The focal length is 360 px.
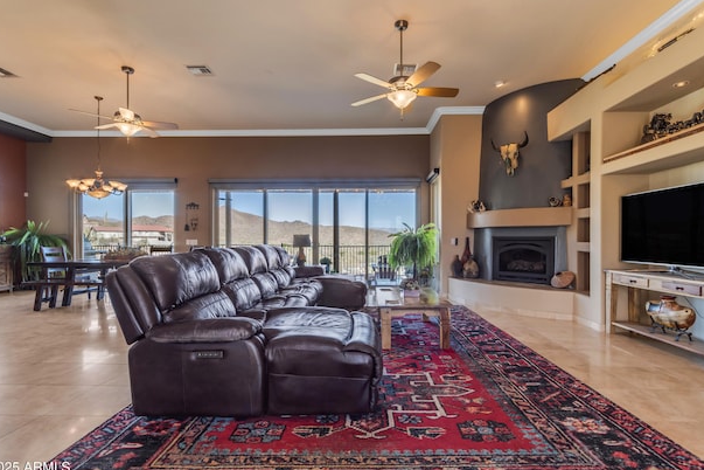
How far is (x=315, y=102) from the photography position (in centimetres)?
601

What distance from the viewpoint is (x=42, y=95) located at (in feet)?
19.2

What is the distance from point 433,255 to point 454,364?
350 cm

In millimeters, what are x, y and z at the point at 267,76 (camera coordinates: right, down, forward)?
(-1157, -2184, 5091)

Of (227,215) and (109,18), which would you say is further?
(227,215)

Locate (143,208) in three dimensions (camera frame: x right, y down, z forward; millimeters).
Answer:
(-4432, -554, 7849)

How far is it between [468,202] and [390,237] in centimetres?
187

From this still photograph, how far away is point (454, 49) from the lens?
431cm

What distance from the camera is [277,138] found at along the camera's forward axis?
765 centimetres

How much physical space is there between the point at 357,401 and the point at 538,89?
5.17 m

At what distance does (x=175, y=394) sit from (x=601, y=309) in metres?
4.32

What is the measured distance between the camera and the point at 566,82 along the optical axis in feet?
16.6

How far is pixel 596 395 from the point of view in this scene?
2.40 m

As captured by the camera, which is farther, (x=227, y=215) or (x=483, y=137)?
(x=227, y=215)

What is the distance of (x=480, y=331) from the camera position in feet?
13.5

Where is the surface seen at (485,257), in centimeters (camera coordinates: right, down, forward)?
(220, 38, 594)

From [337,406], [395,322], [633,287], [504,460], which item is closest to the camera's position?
[504,460]

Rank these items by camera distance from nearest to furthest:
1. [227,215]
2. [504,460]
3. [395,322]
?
[504,460] → [395,322] → [227,215]

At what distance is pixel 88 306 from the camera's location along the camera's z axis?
18.7ft

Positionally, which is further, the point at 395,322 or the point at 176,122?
the point at 176,122

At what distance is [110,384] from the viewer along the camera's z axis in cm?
272

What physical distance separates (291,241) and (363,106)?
3.15 metres

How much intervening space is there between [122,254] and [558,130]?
22.3 ft
